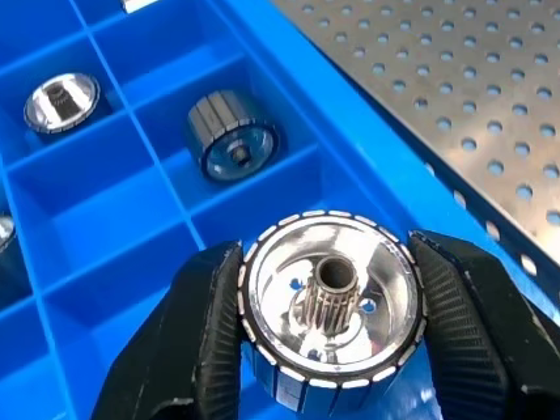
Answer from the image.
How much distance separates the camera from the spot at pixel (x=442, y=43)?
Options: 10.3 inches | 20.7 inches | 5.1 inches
10.3 inches
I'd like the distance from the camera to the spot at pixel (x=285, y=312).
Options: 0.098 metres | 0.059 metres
0.098 metres
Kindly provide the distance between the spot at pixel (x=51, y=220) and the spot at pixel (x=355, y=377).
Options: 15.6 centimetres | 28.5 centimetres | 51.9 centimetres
15.6 centimetres
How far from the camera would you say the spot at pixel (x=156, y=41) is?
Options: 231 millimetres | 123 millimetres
231 millimetres
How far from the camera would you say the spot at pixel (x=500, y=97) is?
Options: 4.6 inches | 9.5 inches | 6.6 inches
9.5 inches
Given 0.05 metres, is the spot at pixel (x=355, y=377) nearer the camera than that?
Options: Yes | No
No
